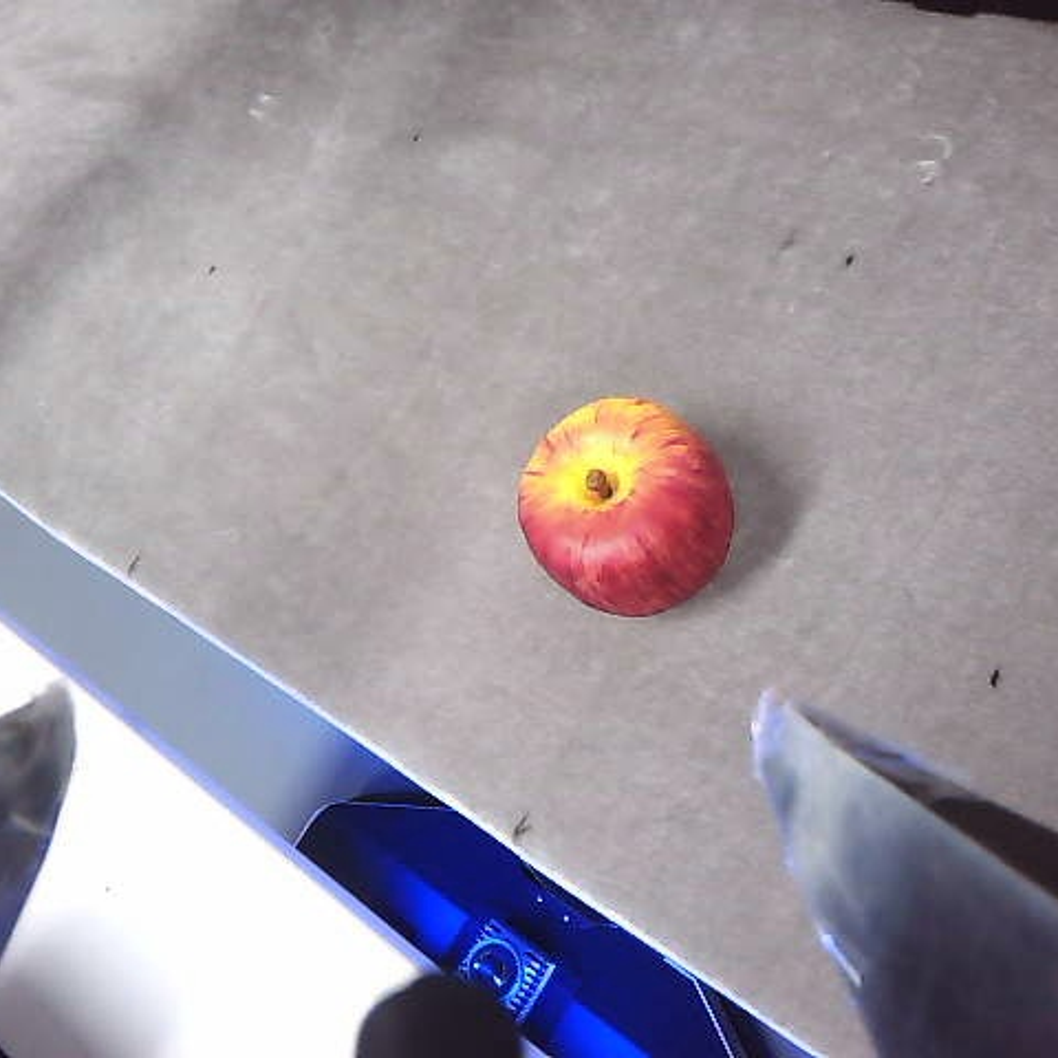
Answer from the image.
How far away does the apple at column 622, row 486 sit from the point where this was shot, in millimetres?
321

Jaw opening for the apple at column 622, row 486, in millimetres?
72

